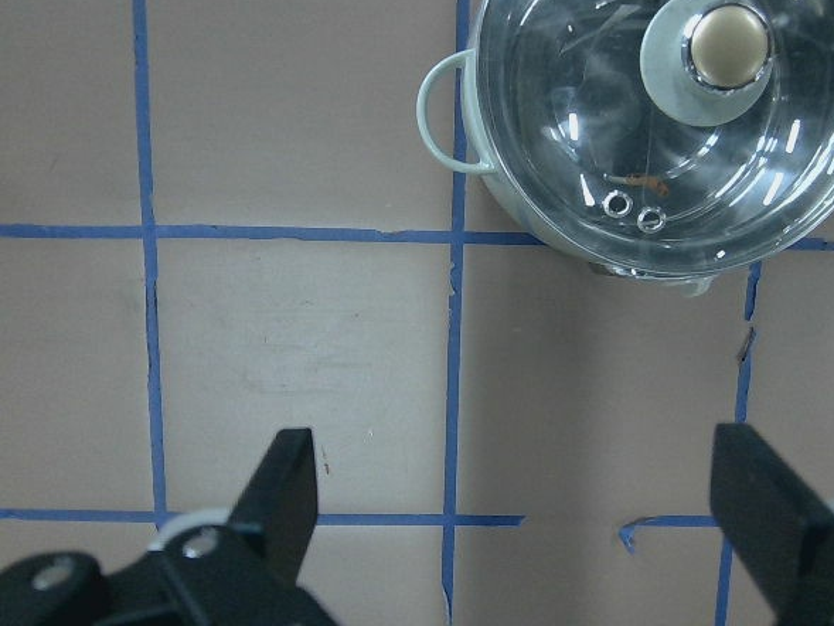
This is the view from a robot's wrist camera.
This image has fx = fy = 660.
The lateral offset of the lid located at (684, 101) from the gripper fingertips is 96 millimetres right.
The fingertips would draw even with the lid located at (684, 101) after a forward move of 204 millimetres.
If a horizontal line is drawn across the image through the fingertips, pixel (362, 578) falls below it.
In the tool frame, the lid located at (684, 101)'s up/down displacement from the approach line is 92 millimetres up.
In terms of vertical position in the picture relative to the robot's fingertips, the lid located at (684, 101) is further up.
